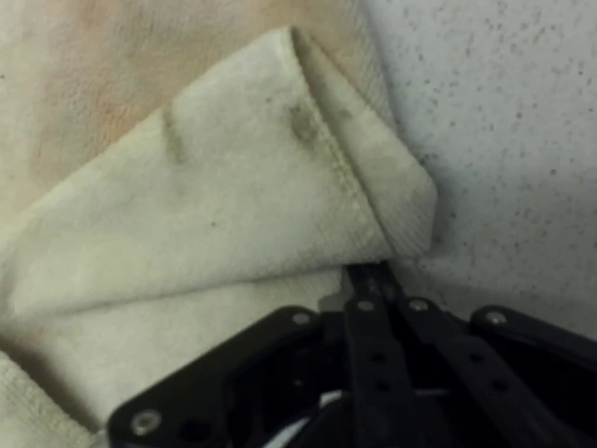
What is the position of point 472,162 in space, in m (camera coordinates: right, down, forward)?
(0.058, -0.021, 0.158)

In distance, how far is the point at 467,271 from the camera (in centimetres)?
17.0

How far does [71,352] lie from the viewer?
0.191 m

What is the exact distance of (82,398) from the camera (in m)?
0.198

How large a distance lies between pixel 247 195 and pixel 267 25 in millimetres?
54

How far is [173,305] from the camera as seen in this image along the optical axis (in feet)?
0.592

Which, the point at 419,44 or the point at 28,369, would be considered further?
the point at 28,369

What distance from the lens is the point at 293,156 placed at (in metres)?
0.150

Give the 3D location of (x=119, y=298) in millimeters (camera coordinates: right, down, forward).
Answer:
(-68, 28, 173)

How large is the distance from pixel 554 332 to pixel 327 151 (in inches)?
3.10

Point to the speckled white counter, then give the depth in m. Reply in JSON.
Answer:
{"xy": [554, 124], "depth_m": 0.153}

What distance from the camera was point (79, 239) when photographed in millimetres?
167

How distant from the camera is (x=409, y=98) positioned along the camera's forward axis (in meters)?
0.153

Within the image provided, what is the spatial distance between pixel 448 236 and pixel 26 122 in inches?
6.12

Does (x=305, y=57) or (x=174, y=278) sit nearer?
(x=305, y=57)

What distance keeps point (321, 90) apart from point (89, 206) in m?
0.090

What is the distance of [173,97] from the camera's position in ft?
0.512
